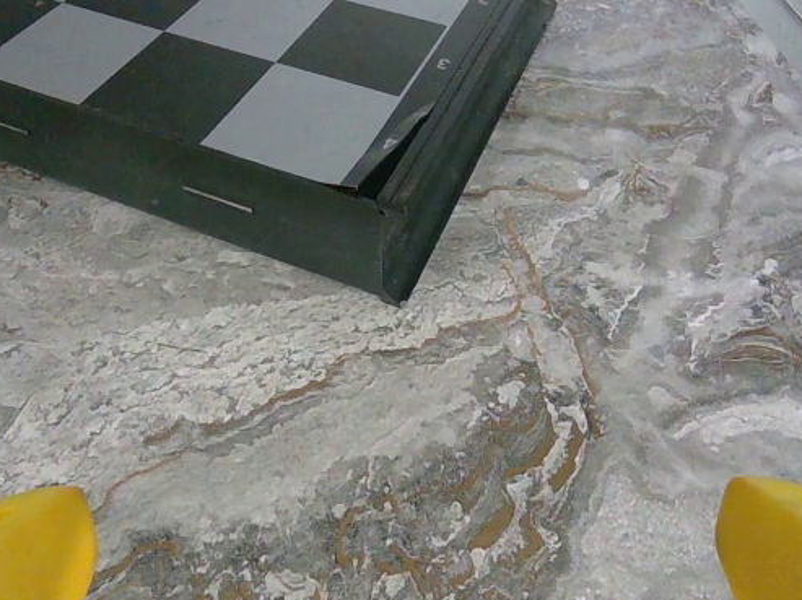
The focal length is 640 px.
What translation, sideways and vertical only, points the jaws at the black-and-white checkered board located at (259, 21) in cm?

left 4.5 centimeters, up 5.9 centimeters

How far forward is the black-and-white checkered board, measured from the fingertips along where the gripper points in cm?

~14.6 centimeters

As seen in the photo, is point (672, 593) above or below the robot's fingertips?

below

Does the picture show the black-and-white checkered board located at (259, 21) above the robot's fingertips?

yes

